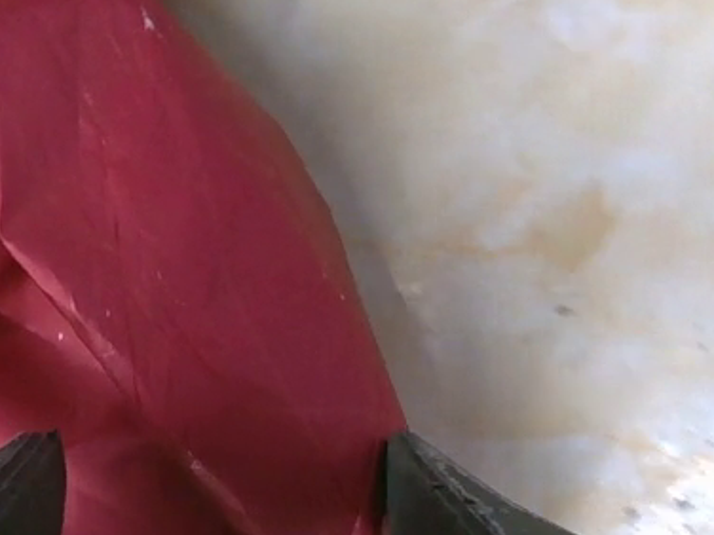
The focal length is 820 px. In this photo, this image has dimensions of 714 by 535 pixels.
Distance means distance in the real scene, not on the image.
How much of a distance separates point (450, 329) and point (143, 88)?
0.086 metres

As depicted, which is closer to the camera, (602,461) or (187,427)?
(187,427)

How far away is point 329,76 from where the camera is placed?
19.7 centimetres

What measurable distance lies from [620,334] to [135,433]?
103mm

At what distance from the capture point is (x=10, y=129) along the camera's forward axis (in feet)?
0.458

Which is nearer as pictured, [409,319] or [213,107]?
[213,107]

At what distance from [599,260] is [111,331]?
0.104 m

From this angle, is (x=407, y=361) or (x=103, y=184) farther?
(x=407, y=361)

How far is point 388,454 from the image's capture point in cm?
14.9

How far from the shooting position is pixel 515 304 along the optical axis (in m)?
0.187

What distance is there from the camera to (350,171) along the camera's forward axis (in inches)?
7.68

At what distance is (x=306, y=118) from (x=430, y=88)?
29mm

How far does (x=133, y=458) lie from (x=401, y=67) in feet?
0.347

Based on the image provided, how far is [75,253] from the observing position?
0.140 metres

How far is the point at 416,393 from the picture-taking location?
0.621 ft

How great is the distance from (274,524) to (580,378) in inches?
3.00

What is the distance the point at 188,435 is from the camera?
0.462ft

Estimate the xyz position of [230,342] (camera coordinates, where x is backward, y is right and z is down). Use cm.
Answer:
(-14.4, -2.3, 1.3)

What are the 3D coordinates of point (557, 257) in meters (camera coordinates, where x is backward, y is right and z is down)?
(-0.185, 0.042, -0.002)

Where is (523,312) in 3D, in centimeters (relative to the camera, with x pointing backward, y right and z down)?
(-18.6, 3.5, 1.0)

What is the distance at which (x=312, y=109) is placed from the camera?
19.7 cm
